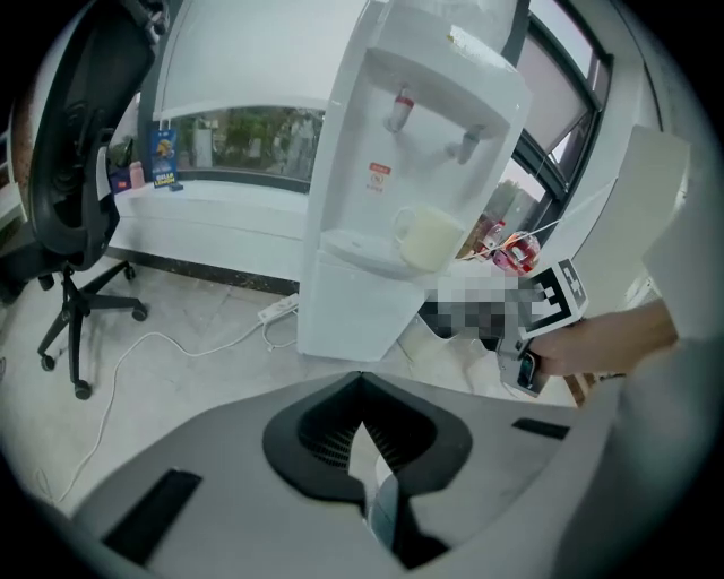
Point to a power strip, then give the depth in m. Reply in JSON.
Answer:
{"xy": [278, 305], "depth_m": 0.657}

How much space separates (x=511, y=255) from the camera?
78.4cm

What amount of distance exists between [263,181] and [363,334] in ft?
2.68

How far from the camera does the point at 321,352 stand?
1.798ft

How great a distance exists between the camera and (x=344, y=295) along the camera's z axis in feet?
1.29

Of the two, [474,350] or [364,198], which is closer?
[364,198]

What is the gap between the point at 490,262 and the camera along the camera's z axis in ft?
2.71

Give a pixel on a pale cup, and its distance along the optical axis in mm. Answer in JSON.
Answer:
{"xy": [428, 236], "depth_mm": 249}

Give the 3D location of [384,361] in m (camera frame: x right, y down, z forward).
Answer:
(0.095, 0.289, 0.649)

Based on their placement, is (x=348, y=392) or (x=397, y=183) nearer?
(x=348, y=392)

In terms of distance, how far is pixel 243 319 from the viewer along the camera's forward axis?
59.3 cm

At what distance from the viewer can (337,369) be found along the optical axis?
57.0cm

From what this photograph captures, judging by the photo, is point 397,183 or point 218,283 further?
point 218,283

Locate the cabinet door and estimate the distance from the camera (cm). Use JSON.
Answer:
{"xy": [345, 310], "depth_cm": 42.7}

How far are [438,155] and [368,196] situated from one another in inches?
5.42

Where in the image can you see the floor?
(192,372)

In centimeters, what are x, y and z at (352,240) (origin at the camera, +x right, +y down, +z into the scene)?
(-1.4, -8.6, 29.4)

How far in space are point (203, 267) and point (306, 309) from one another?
628 mm

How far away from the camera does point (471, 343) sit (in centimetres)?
84.6

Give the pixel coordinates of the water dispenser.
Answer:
(397, 170)

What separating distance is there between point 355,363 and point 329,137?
645 millimetres

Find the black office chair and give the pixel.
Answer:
(68, 170)

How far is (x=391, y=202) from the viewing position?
10.98 inches
